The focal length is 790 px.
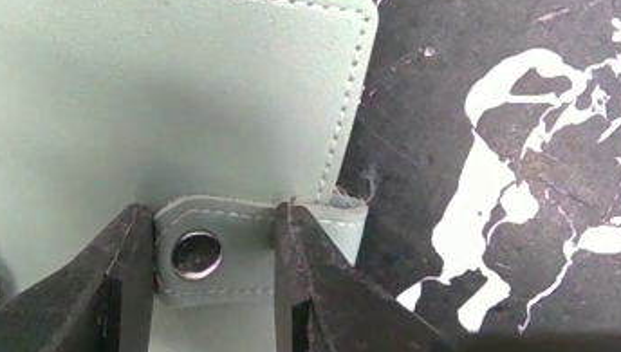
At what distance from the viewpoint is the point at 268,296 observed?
0.153 metres

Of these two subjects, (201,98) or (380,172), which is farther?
(380,172)

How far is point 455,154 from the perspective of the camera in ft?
0.516

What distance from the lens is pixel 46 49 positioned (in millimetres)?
134

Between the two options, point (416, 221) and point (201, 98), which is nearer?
point (201, 98)

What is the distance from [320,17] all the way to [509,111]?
0.044m

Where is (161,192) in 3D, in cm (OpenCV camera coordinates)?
(-2.8, 0.3, 14.7)

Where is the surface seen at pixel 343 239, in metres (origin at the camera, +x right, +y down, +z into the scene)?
(0.006, 0.012, 0.152)

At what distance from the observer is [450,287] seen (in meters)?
0.168

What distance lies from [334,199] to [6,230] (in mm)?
66

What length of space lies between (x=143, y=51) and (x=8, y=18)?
0.081ft

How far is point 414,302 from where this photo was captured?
17.0 centimetres

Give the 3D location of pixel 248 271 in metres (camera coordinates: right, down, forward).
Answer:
(-0.012, 0.018, 0.149)

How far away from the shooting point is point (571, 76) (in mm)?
150

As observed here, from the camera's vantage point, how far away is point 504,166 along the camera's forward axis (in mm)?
157

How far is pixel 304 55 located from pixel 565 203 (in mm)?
63

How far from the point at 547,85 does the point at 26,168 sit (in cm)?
10.0

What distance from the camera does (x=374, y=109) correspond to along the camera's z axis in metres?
0.155

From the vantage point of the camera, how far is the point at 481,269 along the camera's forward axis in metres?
0.166

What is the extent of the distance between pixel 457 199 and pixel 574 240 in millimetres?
25
